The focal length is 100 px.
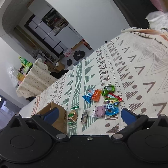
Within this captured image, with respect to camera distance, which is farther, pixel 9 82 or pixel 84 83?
pixel 9 82

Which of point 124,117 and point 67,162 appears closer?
point 67,162

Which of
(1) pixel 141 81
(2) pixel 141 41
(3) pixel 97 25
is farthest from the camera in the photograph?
(3) pixel 97 25

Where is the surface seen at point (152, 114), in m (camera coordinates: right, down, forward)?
(0.176, 0.079, 0.196)

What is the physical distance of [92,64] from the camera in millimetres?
576

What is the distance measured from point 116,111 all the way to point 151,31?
0.381m

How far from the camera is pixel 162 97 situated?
0.193 m

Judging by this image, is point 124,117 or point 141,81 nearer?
point 124,117

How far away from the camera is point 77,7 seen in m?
1.101

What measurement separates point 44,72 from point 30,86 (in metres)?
0.246

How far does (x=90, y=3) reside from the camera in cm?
105.4

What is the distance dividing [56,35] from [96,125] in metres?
2.805

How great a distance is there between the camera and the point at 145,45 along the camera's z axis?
0.307 metres

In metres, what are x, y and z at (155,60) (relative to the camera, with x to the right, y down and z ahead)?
(0.242, -0.080, 0.254)

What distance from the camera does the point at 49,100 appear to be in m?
0.739

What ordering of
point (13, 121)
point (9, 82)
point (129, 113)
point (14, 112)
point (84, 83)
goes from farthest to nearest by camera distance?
point (14, 112) → point (9, 82) → point (84, 83) → point (129, 113) → point (13, 121)

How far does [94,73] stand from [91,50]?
5.064ft

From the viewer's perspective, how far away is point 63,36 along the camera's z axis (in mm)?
2521

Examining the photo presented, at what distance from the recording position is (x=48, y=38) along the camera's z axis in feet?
9.816

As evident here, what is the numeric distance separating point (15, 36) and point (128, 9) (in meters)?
3.638

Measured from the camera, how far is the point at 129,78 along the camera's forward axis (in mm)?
323

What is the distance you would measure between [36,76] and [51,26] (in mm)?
2470

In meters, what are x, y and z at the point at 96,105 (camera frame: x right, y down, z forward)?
(0.047, 0.083, 0.367)
